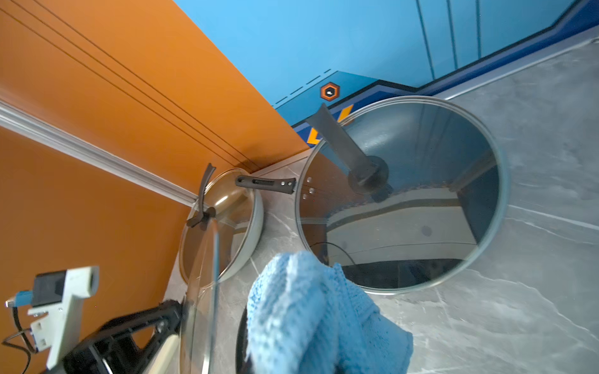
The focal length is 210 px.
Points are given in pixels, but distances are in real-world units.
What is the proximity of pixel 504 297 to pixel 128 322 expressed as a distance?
0.455m

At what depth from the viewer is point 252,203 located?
0.577m

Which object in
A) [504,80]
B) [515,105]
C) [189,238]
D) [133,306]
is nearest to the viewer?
[515,105]

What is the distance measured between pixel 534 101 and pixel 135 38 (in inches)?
27.51

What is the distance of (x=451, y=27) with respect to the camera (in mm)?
369

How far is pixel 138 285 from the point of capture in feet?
2.357

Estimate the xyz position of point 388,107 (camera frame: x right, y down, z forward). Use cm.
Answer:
(16.4, -13.8, 39.8)

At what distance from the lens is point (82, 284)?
0.748 feet

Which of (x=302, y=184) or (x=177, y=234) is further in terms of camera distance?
(x=177, y=234)

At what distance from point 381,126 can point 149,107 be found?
0.566 m

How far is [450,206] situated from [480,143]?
8.8 centimetres

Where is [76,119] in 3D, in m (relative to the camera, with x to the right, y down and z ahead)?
(-0.640, -0.179, 0.581)

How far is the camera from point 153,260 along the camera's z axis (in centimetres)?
77.3

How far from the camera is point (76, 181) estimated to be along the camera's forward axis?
25.54 inches

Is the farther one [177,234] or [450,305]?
[177,234]

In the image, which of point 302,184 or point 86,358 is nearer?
point 86,358

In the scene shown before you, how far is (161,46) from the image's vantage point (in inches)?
16.02

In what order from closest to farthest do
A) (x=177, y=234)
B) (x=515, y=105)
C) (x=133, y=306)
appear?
1. (x=515, y=105)
2. (x=133, y=306)
3. (x=177, y=234)

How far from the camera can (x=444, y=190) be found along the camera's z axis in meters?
0.335

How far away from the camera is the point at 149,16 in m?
0.364

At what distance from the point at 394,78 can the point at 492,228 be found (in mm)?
324

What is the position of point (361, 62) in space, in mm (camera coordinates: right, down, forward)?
(121, -229, 420)

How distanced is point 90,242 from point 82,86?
43.8 cm
